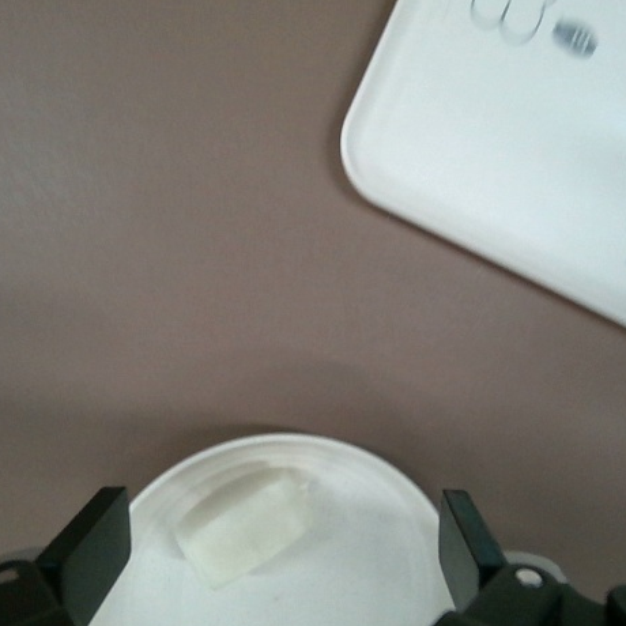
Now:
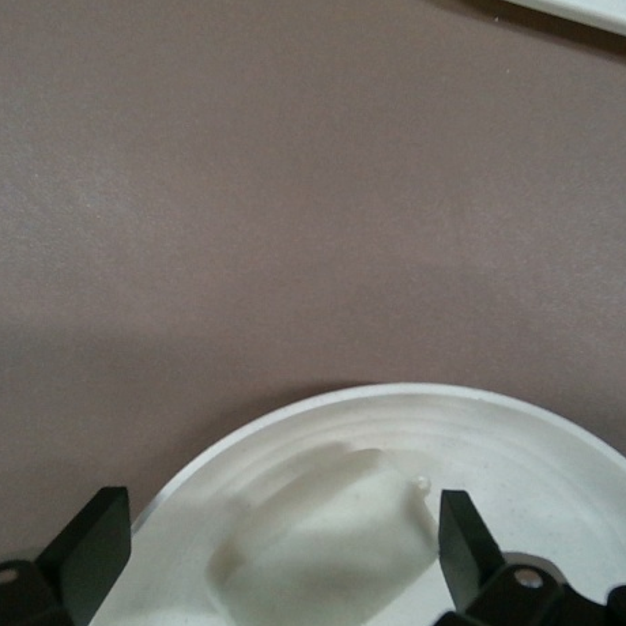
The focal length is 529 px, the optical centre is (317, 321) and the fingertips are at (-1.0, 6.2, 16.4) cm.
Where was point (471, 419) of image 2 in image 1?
[341, 457]
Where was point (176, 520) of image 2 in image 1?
[156, 499]
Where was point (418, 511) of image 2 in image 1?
[299, 503]
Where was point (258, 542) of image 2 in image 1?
[208, 515]
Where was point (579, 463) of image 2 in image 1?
[397, 487]
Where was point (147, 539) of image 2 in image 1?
[136, 512]
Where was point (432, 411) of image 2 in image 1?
[317, 450]
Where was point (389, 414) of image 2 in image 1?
[290, 447]
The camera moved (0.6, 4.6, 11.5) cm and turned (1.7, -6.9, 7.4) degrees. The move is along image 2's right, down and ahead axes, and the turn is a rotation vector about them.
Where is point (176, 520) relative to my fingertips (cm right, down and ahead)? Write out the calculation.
Match in image 1: (156, 499)
Lens distortion: small
Corrected for the turn = (156, 499) rotated by (-1.7, 6.9, -7.4) degrees = (247, 527)
Parallax in x = 247 - 176 = 71 px
Pixels from centre = 247 - 317 = -70 px
Depth = (focal length * move right - pixels from centre * move ahead) / parallax = (529 * 0.6 - (-70) * 11.5) / 71 = (317.4 - (-805)) / 71 = 1122.4 / 71 = 15.8 cm
Right of the camera = (x - centre x) * depth / focal length = (176 - 317) * 15.8 / 529 = -4.2 cm
Down from the camera = (y - centre y) * depth / focal length = (520 - 321) * 15.8 / 529 = 5.9 cm
From the fingertips = (right, down, depth) - fingertips = (-4.2, 5.9, 15.8) - (-1.0, 6.2, 16.4) = (-3.2, -0.3, -0.6) cm
If I closed now, would that point be between the fingertips? maybe
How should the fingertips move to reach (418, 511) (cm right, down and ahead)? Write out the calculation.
Match in image 1: (299, 503)
Lens distortion: small
Corrected for the turn = (299, 503) rotated by (-1.7, 6.9, -7.4) degrees = (388, 519)
Parallax in x = 388 - 418 = -30 px
Pixels from centre = 388 - 317 = 71 px
Depth = (focal length * move right - pixels from centre * move ahead) / parallax = (529 * 0.6 - 71 * 11.5) / (-30) = (317.4 - 816.5) / (-30) = -499.1 / (-30) = 16.6 cm
Right of the camera = (x - centre x) * depth / focal length = (418 - 317) * 16.6 / 529 = 3.2 cm
Down from the camera = (y - centre y) * depth / focal length = (511 - 321) * 16.6 / 529 = 6.0 cm
From the fingertips = (right, down, depth) - fingertips = (3.2, 6.0, 16.6) - (-1.0, 6.2, 16.4) = (4.2, -0.2, 0.2) cm
If I closed now, would that point be between the fingertips? maybe
